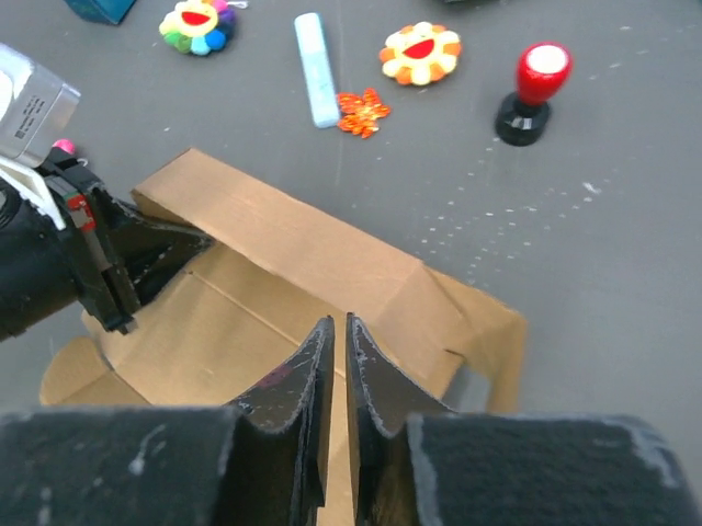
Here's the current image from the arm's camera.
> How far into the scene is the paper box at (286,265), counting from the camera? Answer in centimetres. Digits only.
21.5
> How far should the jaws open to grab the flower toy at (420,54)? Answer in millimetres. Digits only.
70
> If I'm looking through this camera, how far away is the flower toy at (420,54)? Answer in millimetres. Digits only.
366
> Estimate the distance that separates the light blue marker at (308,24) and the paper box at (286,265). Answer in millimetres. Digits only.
284
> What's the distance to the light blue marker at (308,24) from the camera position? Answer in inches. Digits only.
15.4
